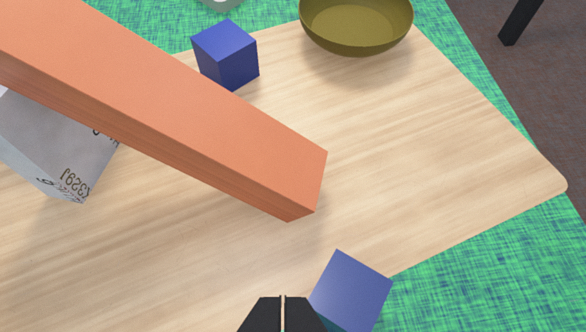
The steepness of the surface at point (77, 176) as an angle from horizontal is 90 degrees.
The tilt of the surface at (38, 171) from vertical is 0 degrees.
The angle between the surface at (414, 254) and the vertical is 90 degrees.
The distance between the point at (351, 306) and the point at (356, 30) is 30.6 cm.
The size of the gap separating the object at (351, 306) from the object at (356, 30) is 20.8 cm.
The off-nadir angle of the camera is 32 degrees.
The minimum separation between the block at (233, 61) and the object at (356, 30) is 6.0 cm.
